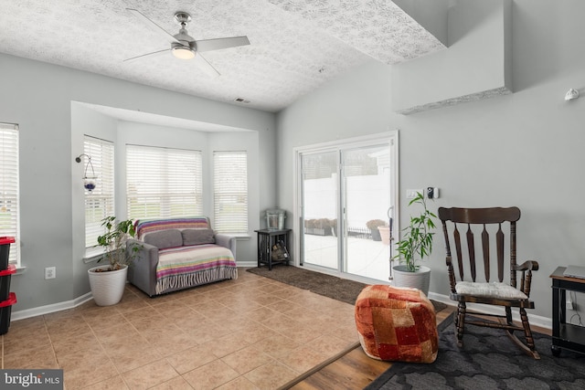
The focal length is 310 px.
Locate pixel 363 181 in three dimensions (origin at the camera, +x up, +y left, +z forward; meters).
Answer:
(0.19, -0.98, 4.25)

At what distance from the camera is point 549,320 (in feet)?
8.99

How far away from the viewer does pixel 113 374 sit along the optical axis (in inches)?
84.4

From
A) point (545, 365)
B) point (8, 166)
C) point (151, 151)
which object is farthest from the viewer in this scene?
point (151, 151)

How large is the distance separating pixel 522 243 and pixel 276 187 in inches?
145

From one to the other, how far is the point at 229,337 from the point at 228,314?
51cm

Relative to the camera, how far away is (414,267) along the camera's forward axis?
3322 millimetres

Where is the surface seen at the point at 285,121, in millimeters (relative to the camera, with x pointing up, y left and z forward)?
(1275, 120, 5348)

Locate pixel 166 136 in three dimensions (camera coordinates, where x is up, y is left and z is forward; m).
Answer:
(0.93, 2.01, 4.89)

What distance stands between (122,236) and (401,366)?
3690 mm

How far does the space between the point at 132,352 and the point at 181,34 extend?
2.61 metres

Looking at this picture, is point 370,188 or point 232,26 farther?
point 370,188

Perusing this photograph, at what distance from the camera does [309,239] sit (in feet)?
16.6

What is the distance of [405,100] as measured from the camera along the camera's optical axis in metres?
3.35

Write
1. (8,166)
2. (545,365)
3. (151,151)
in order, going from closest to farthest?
(545,365)
(8,166)
(151,151)

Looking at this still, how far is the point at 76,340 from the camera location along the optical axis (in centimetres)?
266

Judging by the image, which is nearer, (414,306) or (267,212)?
(414,306)

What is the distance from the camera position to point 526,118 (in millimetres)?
2832

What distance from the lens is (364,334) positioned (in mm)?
2279

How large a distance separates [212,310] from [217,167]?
2.75 meters

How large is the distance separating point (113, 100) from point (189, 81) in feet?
3.13

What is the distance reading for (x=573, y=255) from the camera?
2.63 meters

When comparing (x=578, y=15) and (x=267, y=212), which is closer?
(x=578, y=15)
